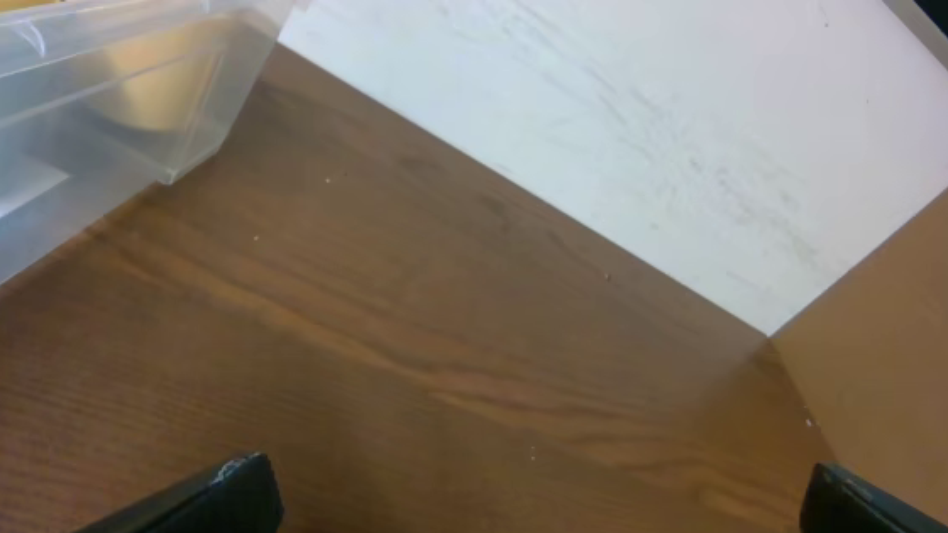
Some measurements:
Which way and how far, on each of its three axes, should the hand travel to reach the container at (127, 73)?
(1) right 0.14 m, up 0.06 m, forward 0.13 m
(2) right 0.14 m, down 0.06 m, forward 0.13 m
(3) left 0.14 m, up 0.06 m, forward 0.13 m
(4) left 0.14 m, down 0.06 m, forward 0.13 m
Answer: 3
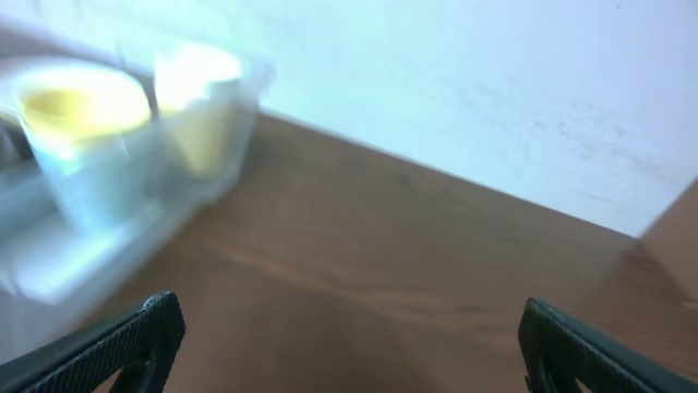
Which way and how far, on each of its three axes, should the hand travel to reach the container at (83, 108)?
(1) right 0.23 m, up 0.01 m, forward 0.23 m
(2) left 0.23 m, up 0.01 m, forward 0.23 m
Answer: 2
